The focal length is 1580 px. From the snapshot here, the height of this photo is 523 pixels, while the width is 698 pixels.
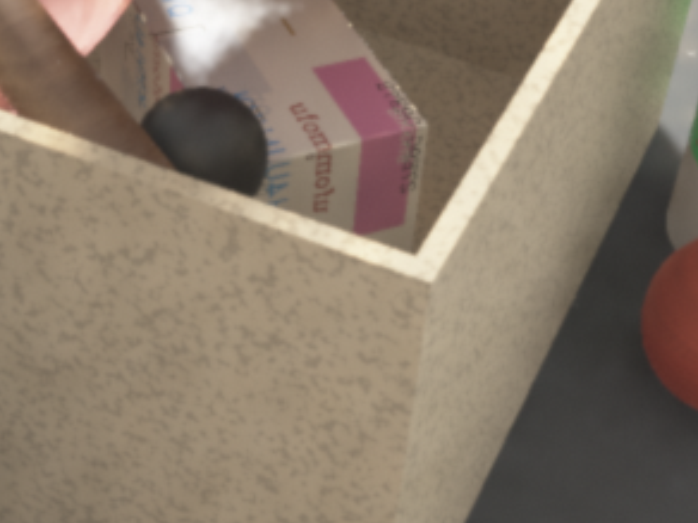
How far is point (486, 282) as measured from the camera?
0.373 meters

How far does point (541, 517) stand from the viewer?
48.5 cm

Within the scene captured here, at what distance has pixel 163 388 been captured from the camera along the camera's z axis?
37.0 cm

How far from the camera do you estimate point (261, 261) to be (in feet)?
1.079

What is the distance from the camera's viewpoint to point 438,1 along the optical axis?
0.635m

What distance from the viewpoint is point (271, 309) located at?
1.106 feet

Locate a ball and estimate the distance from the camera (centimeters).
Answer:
(211, 137), 44.6 centimeters

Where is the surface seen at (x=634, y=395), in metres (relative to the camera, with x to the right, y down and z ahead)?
(0.096, 0.045, 0.525)

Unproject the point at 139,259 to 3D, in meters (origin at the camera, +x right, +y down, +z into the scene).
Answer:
(-0.045, 0.000, 0.344)

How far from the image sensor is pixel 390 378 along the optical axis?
0.335 m

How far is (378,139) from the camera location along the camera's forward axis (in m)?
0.500
